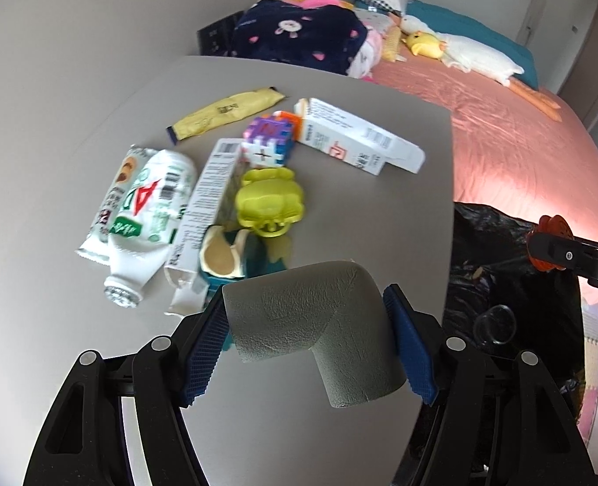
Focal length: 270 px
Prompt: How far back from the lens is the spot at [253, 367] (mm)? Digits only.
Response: 178

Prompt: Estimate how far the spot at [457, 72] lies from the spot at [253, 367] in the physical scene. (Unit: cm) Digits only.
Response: 147.8

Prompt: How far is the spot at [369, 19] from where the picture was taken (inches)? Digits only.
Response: 40.2

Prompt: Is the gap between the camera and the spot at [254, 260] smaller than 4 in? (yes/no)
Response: no

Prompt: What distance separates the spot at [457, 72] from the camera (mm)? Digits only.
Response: 981

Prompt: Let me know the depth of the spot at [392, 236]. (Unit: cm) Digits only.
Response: 22.9

